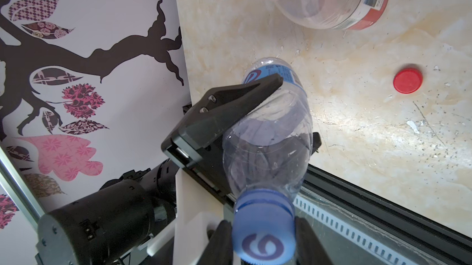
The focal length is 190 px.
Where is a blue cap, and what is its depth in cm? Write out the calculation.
Position in the image: (264, 222)
Edge pixels: (232, 227), (294, 227)
Size in the image = 294 - 232 = 62 px
Actual size: about 2.8 cm
Distance = focal length * actual size / size in the image = 190 * 2.8 / 62 = 8.6 cm
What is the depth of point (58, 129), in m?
0.471
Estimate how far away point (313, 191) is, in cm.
43.0
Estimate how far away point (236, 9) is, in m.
0.416
